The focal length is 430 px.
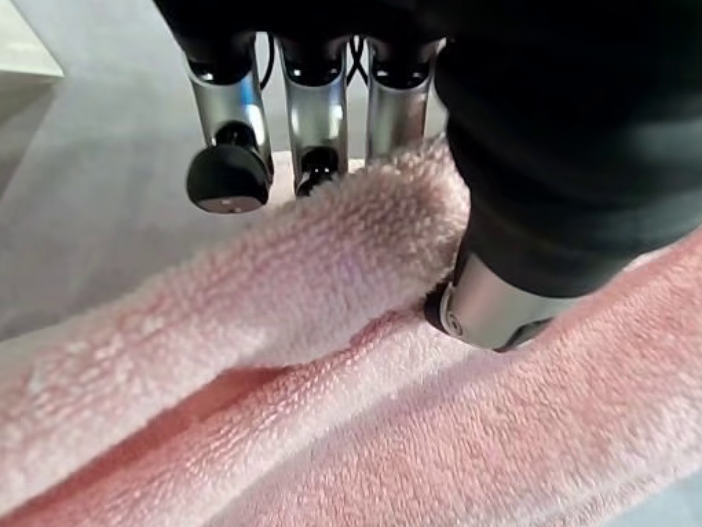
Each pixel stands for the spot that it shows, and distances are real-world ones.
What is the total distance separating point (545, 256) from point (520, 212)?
12mm

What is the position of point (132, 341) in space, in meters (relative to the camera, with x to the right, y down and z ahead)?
(-0.058, 0.021, 0.120)

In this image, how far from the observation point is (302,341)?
0.433 ft

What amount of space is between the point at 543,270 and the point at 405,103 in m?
0.079

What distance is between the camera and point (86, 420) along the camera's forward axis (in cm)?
12.0

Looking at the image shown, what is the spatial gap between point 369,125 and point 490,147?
0.309 feet

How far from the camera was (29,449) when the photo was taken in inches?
4.55

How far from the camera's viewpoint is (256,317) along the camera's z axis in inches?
5.01

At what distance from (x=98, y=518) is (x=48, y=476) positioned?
0.081ft

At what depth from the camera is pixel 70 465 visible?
0.413ft

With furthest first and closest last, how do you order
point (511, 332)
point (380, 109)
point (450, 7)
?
point (380, 109) > point (511, 332) > point (450, 7)

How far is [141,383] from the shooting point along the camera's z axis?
12.2 cm

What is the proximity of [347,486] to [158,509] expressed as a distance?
0.191 feet

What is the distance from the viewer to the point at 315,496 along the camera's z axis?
0.128 metres

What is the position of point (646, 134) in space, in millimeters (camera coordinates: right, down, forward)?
(33, -14, 46)

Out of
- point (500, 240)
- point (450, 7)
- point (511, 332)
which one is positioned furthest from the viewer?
point (511, 332)

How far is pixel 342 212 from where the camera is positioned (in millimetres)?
126

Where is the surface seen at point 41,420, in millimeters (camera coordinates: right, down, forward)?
(-78, 40, 115)

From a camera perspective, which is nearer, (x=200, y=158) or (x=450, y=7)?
(x=450, y=7)

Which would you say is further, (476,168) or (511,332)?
(511,332)

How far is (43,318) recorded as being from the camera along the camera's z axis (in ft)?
0.854

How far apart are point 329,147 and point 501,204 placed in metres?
0.101

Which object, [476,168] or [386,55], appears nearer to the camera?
[476,168]
